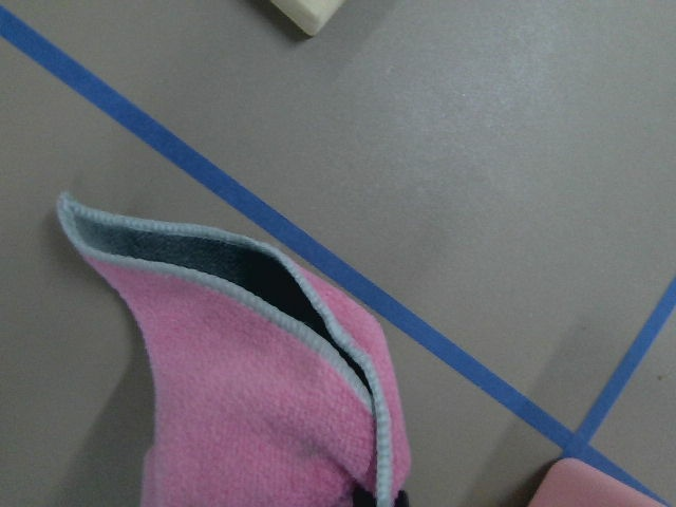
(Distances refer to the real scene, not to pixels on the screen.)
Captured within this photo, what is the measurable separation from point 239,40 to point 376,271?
11.9 centimetres

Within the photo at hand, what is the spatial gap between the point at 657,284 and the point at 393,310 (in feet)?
0.48

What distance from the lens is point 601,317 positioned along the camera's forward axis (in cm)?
25.3

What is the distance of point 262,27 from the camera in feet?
0.70

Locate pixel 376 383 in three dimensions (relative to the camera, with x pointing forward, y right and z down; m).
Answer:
(0.175, 0.013, 0.047)

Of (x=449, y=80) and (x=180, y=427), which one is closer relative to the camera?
(x=180, y=427)

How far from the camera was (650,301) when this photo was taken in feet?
0.85

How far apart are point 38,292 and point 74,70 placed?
92 millimetres

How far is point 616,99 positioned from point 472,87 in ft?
0.26

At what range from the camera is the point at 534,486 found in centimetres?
24.8

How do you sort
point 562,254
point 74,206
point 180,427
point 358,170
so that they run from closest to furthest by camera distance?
point 180,427 → point 74,206 → point 358,170 → point 562,254

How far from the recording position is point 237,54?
21.3cm

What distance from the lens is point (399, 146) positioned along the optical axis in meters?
0.23

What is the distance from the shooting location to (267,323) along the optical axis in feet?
0.58

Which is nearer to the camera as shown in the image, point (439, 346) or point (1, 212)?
point (1, 212)

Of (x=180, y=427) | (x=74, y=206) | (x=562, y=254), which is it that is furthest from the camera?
(x=562, y=254)

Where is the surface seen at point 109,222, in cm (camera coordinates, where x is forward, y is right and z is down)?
(20.2, -9.5, -1.2)

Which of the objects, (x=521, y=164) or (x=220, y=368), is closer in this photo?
(x=220, y=368)

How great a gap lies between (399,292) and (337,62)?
10.9 centimetres

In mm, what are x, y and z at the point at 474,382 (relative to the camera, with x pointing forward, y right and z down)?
(239, 66, 64)

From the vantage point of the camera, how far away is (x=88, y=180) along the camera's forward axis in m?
0.20

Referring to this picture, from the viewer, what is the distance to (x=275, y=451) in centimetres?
16.9

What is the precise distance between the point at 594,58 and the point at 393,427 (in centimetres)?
20.9
